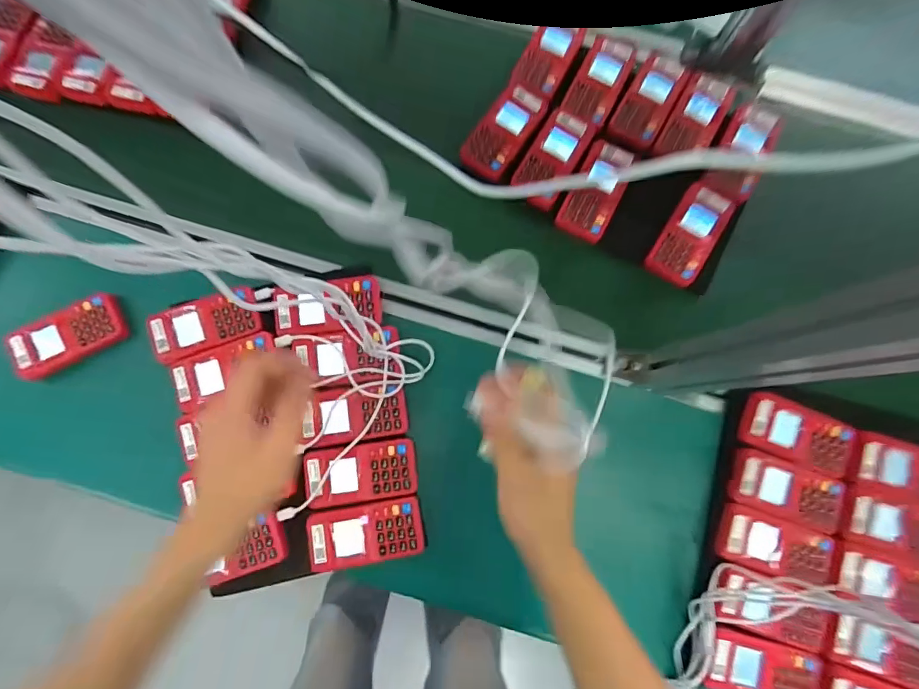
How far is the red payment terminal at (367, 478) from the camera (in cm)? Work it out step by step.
Endpoints: (304, 482), (417, 465)
Physical size ≈ 12.9 cm
Size in pixels = sqrt((417 - 304)^2 + (482 - 465)^2) = 114 px
Focal length ≈ 440 px
Distance = focal length * physical size / size in pixels = 440 * 12.9 / 114 = 49.8 cm
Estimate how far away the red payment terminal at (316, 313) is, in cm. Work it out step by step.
Endpoints: (273, 314), (381, 299)
Physical size ≈ 12.9 cm
Size in pixels = sqrt((381 - 273)^2 + (314 - 299)^2) = 109 px
Distance = focal length * physical size / size in pixels = 440 * 12.9 / 109 = 52.1 cm
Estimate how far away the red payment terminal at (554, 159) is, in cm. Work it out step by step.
Endpoints: (578, 118), (527, 203)
Physical size ≈ 12.4 cm
Size in pixels = sqrt((578 - 527)^2 + (203 - 118)^2) = 99 px
Distance = focal length * physical size / size in pixels = 440 * 12.4 / 99 = 55.1 cm
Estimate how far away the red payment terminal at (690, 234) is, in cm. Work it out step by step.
Endpoints: (717, 191), (664, 280)
Physical size ≈ 12.4 cm
Size in pixels = sqrt((717 - 664)^2 + (280 - 191)^2) = 104 px
Distance = focal length * physical size / size in pixels = 440 * 12.4 / 104 = 52.5 cm
